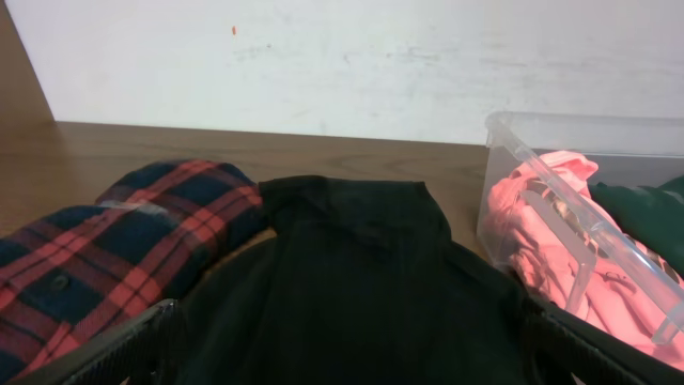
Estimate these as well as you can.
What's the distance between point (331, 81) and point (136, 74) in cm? I'd say 31.9 cm.
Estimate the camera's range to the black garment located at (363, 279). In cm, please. 27.3 cm, roughly.
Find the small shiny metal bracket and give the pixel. The camera can't see the small shiny metal bracket from here.
